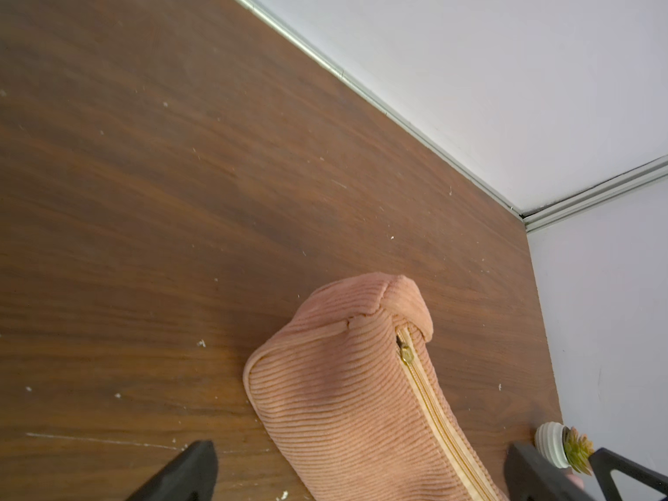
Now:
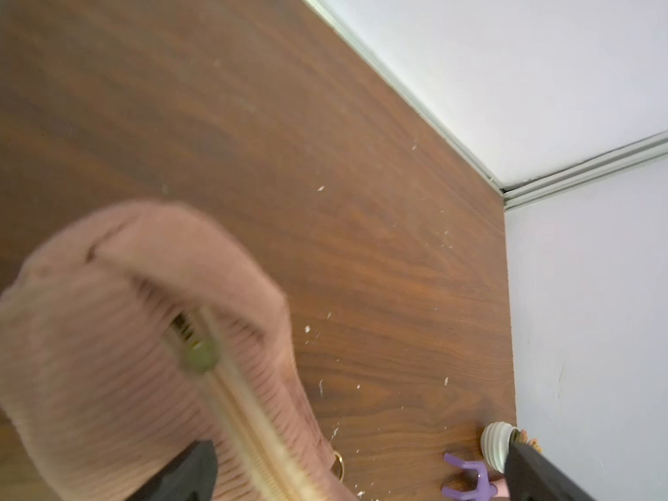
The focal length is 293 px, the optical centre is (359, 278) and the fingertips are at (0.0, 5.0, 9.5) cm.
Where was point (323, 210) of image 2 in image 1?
[396, 254]
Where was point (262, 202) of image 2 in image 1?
[359, 253]
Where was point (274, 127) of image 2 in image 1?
[359, 197]
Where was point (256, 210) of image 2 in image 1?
[356, 259]
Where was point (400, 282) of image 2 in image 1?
[455, 305]
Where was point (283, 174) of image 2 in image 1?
[368, 231]
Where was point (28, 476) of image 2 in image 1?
[260, 450]
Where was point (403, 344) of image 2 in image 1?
[462, 356]
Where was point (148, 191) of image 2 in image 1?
[297, 256]
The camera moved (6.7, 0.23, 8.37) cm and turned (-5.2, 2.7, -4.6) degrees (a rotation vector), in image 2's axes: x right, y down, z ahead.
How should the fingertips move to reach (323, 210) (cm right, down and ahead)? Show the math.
In image 1: (396, 254)
Lens distortion: small
Corrected for the turn = (396, 254) rotated by (5.2, -2.7, 4.6) degrees = (385, 230)
Parallax in x = 385 − 323 = 62 px
Pixels from centre = 385 − 359 = 26 px
Depth = (focal length × move right − pixels from centre × move ahead) / parallax = (293 × 6.7 − 26 × 8.37) / 62 = (1963.1 − 217.62) / 62 = 1745.48 / 62 = 28.2 cm
Right of the camera ≈ -3.4 cm
Down from the camera ≈ -6.1 cm
Offset = (right, down, depth) − fingertips = (-3.4, -6.1, 28.2) − (0.0, 5.0, 9.5) = (-3.4, -11.1, 18.7) cm
Would closing now pinch that exact spot? no
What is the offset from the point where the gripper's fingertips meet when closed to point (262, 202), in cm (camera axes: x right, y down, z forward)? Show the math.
In image 1: (359, 253)
Lens distortion: small
Corrected for the turn = (359, 253) rotated by (5.2, -2.7, 4.6) degrees = (348, 225)
Parallax in x = 348 − 262 = 86 px
Pixels from centre = 348 − 359 = -11 px
Depth = (focal length × move right − pixels from centre × move ahead) / parallax = (293 × 6.7 − (-11) × 8.37) / 86 = (1963.1 − (-92.07)) / 86 = 2055.17 / 86 = 23.9 cm
Right of the camera ≈ -7.9 cm
Down from the camera ≈ -5.7 cm
Offset = (right, down, depth) − fingertips = (-7.9, -5.7, 23.9) − (0.0, 5.0, 9.5) = (-7.9, -10.7, 14.4) cm
Would closing now pinch that exact spot? no
